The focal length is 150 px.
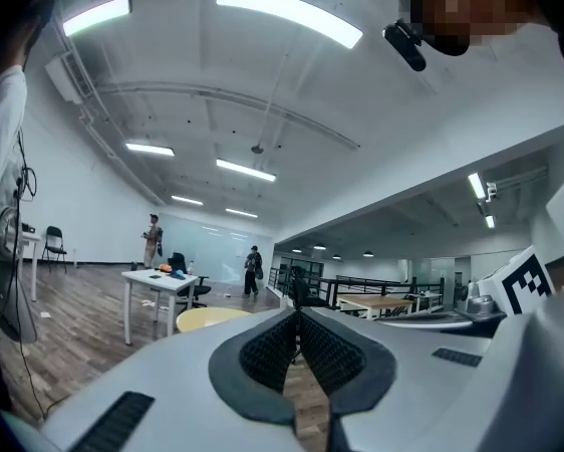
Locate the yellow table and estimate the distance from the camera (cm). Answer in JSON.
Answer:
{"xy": [207, 318], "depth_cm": 88.0}

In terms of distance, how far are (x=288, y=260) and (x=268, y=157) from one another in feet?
14.33

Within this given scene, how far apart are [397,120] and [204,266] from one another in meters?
7.21

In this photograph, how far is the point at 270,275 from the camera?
639.4 cm

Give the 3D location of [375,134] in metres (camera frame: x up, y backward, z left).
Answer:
(1.579, -2.061, -1.537)

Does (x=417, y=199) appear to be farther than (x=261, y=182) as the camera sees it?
No

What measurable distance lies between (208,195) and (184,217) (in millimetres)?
1392

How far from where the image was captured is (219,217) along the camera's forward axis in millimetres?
6369

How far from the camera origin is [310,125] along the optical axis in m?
2.30

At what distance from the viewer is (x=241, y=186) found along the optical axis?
216.18 inches

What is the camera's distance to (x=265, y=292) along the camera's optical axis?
17.830 feet

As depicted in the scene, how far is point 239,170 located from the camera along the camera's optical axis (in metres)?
2.94

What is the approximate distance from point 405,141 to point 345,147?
3.882 ft

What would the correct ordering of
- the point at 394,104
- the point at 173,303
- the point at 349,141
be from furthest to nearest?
the point at 349,141 → the point at 394,104 → the point at 173,303

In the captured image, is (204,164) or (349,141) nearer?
(349,141)

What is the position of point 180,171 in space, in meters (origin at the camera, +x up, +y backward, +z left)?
(2.015, -4.954, 3.750)

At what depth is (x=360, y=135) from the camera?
225.5 centimetres

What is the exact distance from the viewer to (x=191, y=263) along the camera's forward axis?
6.192 ft
